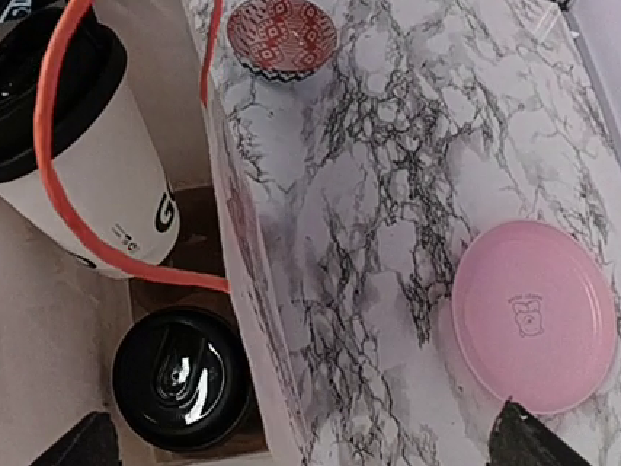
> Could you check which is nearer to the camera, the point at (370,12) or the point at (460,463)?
The point at (460,463), I think.
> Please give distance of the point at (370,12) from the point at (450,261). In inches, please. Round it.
Around 14 in, point to point.
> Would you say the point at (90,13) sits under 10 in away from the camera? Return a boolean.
True
